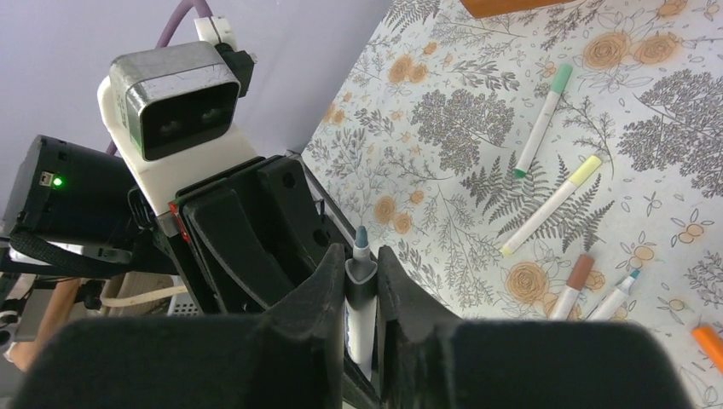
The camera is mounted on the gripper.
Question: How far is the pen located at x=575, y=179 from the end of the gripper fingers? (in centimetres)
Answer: Around 27.5 cm.

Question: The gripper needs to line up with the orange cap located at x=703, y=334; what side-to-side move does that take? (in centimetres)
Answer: 23.7 cm right.

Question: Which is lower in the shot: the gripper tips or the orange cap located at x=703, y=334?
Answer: The orange cap located at x=703, y=334.

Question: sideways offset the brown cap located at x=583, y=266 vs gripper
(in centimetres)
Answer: 19.1 cm right.

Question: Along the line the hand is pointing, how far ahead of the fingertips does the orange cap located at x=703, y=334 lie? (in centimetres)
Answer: Around 1.4 cm.

